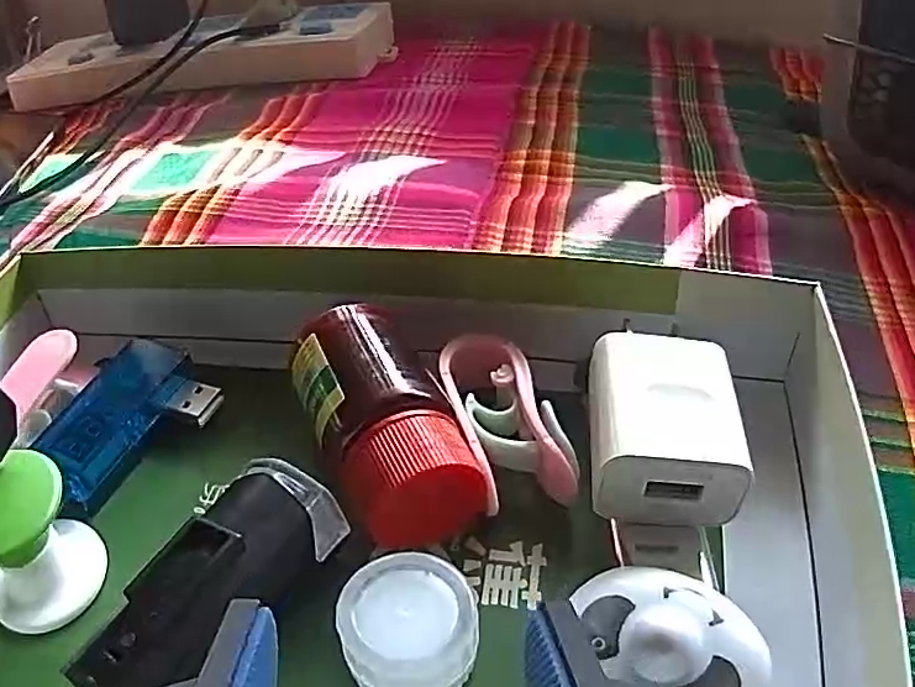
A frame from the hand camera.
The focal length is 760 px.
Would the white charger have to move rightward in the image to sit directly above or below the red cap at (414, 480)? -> no
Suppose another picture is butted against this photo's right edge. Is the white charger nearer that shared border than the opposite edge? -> yes
